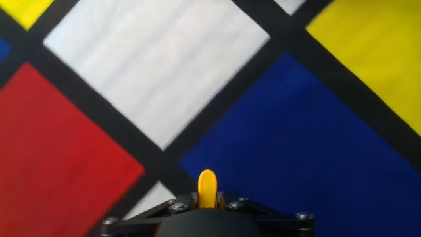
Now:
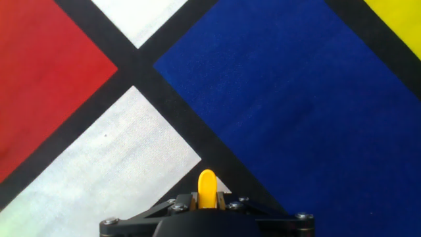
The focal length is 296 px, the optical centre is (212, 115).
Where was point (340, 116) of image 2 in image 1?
[358, 203]
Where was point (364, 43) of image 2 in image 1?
[376, 134]
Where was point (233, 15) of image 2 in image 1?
[250, 114]
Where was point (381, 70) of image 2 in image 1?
[393, 158]
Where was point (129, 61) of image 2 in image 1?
[156, 163]
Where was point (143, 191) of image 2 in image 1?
out of view
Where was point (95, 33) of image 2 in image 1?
[121, 139]
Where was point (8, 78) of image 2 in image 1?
[42, 185]
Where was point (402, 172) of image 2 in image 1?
out of view
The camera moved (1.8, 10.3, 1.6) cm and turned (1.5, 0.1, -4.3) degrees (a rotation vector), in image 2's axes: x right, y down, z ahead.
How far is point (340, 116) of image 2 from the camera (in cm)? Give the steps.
Same point in image 1: (358, 203)
Lens distortion: small
With the camera's turn undone = (358, 203) rotated by (-1.5, -0.1, 4.3) degrees = (351, 222)
Disparity in y = 222 - 116 = 106 px
Pixels from centre = 222 - 115 = 107 px
Depth = (focal length · move down - pixels from centre · move ahead) / disparity = (296 · 10.3 - 107 · 1.6) / 106 = (3048.8 - 171.2) / 106 = 2877.6 / 106 = 27.1 cm
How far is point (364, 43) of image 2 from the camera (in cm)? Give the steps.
Same point in image 1: (376, 134)
Lens distortion: small
With the camera's turn undone = (376, 134) rotated by (-1.5, -0.1, 4.3) degrees = (374, 154)
Disparity in y = 154 - 43 = 111 px
Pixels from centre = 154 - 115 = 39 px
Depth = (focal length · move down - pixels from centre · move ahead) / disparity = (296 · 10.3 - 39 · 1.6) / 111 = (3048.8 - 62.4) / 111 = 2986.4 / 111 = 26.9 cm
